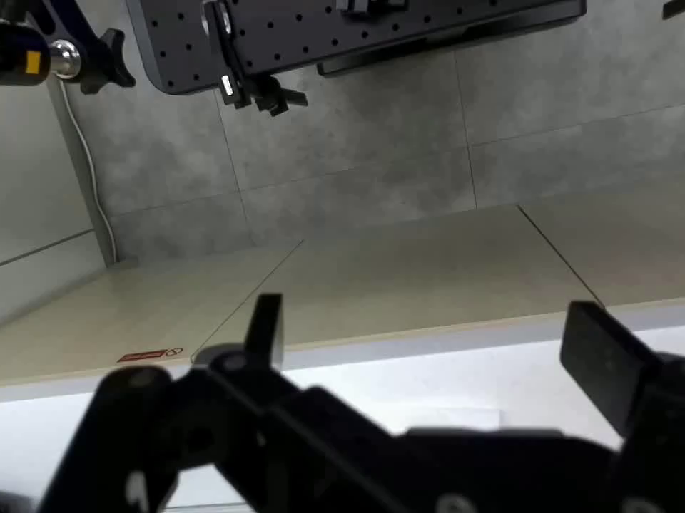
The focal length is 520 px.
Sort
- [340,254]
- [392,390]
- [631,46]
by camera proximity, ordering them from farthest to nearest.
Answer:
[631,46] > [340,254] > [392,390]

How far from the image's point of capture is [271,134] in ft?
4.43

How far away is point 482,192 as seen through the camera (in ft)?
4.29

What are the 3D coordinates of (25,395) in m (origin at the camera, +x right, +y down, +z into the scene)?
(-0.377, 0.165, 0.613)

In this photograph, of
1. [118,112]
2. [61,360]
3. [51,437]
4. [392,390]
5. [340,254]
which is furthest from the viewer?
[118,112]

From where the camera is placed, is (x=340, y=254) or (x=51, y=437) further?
(x=340, y=254)

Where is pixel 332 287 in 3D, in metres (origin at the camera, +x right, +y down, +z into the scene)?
(-0.017, 0.049, 0.818)

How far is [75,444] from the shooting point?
8.8 cm

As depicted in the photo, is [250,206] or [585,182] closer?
[585,182]

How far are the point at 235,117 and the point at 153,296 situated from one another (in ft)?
1.85

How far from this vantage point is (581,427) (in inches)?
19.46

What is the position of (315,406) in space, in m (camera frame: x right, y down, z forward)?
(-0.005, 0.027, 0.093)

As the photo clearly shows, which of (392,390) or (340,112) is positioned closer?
(392,390)

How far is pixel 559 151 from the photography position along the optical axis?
4.129ft

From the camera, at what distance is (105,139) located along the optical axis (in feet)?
4.67

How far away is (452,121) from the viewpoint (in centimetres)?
127.8

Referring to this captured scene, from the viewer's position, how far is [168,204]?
145.0cm

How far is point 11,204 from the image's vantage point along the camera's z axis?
44.30 inches

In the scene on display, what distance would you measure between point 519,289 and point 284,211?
864 mm

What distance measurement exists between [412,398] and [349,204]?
898 mm

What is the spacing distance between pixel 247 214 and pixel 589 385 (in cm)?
132.3

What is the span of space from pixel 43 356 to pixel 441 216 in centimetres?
93.6

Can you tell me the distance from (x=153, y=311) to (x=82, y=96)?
0.82m
